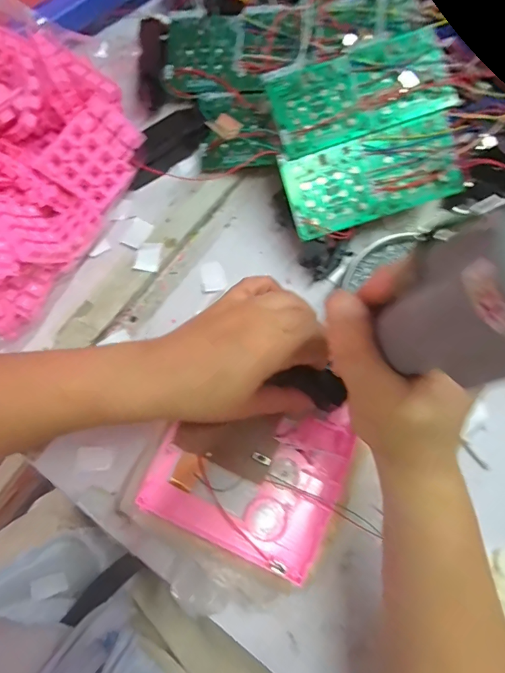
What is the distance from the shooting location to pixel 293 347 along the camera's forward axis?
266 millimetres

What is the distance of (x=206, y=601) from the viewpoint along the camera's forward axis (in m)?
0.302

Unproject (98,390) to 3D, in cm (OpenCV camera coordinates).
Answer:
(-9.4, 3.3, 25.5)

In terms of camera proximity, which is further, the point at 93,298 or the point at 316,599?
the point at 93,298

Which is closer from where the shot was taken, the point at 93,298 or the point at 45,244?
the point at 45,244

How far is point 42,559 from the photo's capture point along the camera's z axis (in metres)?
0.390

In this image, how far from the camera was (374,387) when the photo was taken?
0.590 feet

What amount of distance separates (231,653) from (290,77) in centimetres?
50.2

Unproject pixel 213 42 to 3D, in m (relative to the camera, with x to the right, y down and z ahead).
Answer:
(-0.036, -0.277, 0.391)

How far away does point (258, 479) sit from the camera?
0.319 m

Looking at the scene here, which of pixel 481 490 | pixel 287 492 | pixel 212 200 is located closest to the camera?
pixel 287 492

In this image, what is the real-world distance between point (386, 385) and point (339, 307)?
40 mm

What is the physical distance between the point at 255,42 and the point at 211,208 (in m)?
0.154

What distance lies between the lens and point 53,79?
321 mm

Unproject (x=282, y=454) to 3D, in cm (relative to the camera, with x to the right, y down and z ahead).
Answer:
(2.3, 9.1, 32.1)

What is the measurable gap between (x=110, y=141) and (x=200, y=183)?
8.8 centimetres

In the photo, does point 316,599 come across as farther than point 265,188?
No

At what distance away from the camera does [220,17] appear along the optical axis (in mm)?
387

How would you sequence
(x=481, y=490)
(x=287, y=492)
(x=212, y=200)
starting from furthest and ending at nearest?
(x=212, y=200), (x=481, y=490), (x=287, y=492)

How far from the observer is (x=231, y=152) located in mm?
391

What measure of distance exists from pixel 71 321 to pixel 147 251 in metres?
0.093

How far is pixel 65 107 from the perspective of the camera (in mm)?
343

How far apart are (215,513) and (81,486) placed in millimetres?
119
